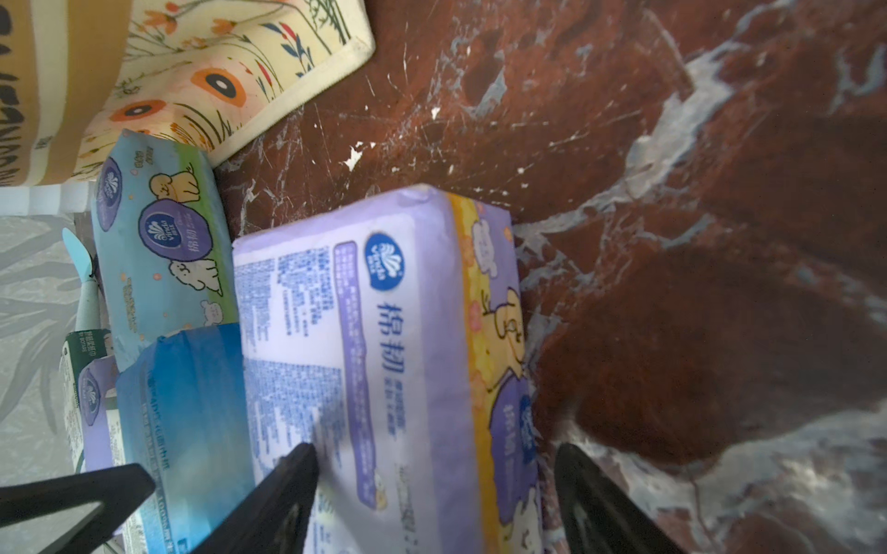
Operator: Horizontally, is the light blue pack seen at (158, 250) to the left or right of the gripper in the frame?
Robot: left
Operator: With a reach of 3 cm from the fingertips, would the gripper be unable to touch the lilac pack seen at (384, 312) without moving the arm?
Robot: Yes
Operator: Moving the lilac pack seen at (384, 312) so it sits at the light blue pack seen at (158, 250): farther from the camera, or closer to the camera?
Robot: farther
